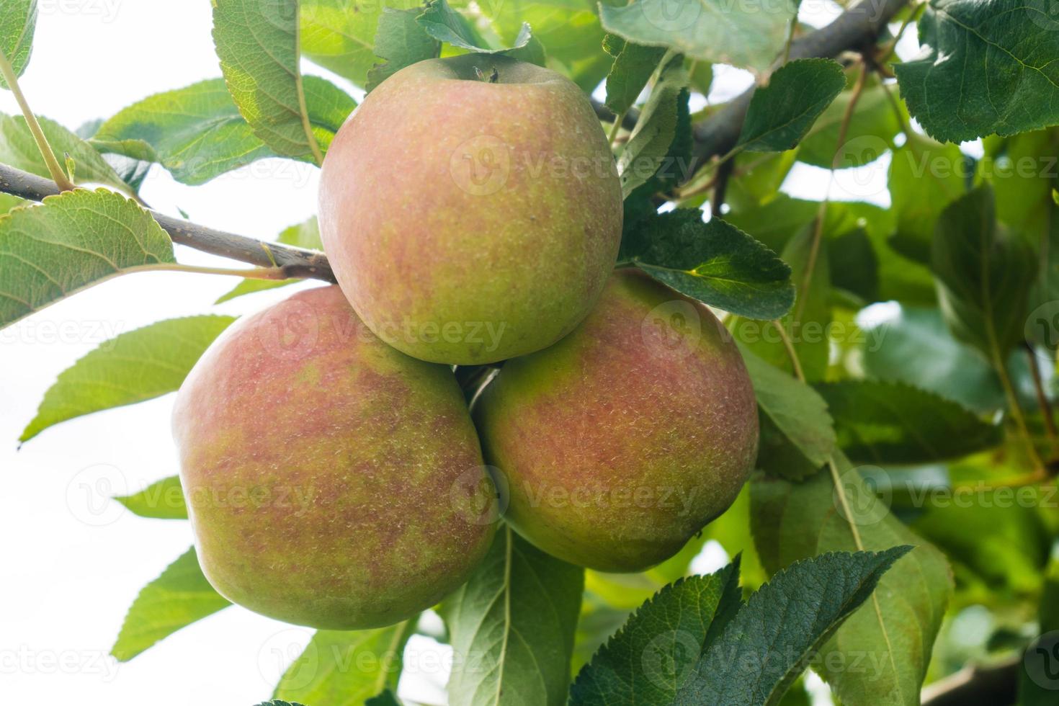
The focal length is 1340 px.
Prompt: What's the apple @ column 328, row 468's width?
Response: 7.6 cm

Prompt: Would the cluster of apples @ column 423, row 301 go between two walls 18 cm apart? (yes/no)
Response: Yes

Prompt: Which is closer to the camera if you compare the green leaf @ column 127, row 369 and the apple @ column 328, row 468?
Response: The apple

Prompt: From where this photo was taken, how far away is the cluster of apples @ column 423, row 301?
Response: 28.1 cm

